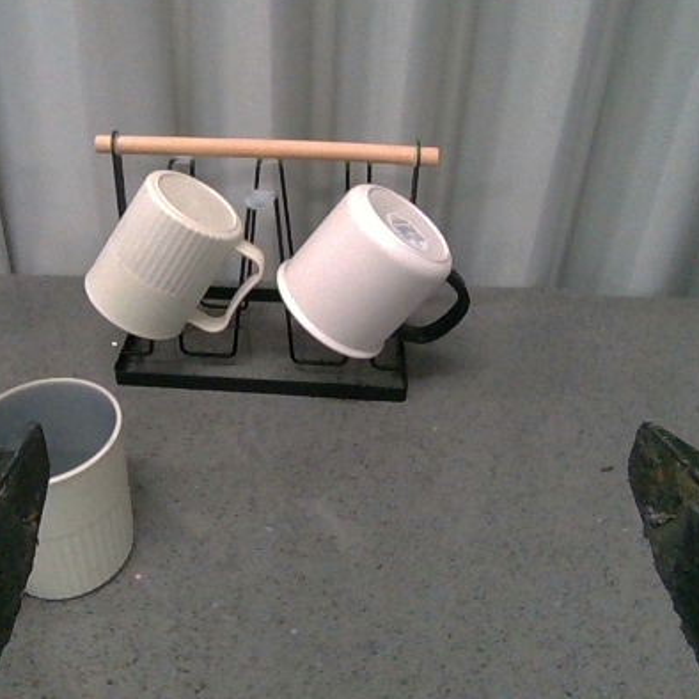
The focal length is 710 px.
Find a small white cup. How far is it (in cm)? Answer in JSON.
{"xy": [86, 517], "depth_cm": 36.6}
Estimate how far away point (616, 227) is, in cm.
68.4
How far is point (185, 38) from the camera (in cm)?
60.9
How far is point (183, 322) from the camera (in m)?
0.516
